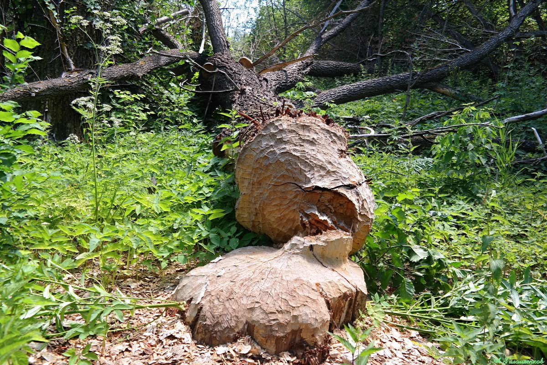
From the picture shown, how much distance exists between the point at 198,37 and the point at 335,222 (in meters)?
7.45

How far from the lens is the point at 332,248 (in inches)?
81.7

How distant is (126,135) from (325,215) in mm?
3175

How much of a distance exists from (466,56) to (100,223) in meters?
7.51

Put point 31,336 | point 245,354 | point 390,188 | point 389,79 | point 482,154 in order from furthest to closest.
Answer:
point 389,79
point 482,154
point 390,188
point 245,354
point 31,336

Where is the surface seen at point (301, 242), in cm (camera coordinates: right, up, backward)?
(17, -37, -210)

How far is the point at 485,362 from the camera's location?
57.1 inches

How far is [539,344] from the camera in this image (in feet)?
5.40

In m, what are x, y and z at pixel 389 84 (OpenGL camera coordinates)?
(2.29, 1.92, -6.77)

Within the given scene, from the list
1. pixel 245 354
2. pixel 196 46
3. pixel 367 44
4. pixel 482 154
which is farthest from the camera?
pixel 367 44

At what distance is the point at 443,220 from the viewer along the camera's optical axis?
2.98 meters

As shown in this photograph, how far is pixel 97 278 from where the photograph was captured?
222 cm

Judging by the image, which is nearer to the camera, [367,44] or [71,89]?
[71,89]

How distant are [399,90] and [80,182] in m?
6.19

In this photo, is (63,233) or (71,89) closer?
(63,233)

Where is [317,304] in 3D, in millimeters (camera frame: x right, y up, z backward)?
(224, -615, -1736)

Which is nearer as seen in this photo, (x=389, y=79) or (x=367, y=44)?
(x=389, y=79)

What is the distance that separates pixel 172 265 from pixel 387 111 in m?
5.07

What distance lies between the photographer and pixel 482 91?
6.56 m

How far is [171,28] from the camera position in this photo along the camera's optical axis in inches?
310

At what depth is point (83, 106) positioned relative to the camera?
488 centimetres

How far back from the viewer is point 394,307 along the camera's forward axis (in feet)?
6.91

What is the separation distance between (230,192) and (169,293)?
0.91 meters
